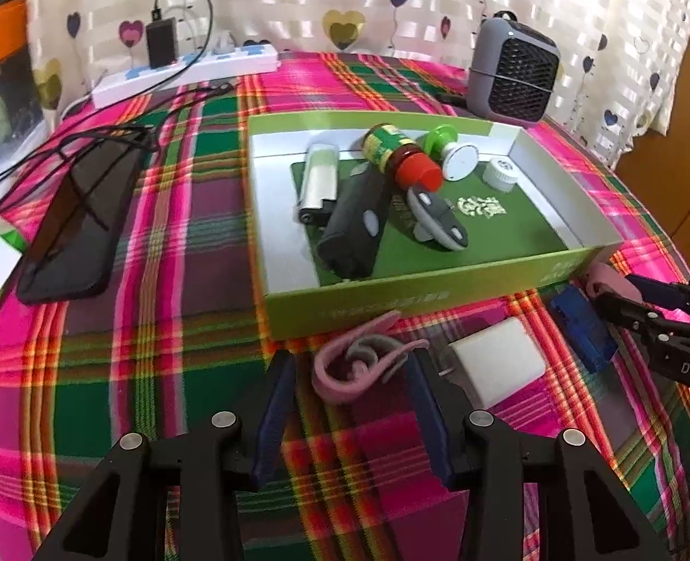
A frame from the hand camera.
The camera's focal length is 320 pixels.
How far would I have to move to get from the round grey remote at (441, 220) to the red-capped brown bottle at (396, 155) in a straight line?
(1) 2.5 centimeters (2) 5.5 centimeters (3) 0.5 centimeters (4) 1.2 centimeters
2
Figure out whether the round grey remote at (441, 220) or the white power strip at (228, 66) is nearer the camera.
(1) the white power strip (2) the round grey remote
2
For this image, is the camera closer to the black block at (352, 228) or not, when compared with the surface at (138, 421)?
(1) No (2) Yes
1
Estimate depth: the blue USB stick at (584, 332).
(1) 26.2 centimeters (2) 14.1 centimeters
2
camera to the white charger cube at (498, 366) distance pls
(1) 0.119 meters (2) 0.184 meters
1
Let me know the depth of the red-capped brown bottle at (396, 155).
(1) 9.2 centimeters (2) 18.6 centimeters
2
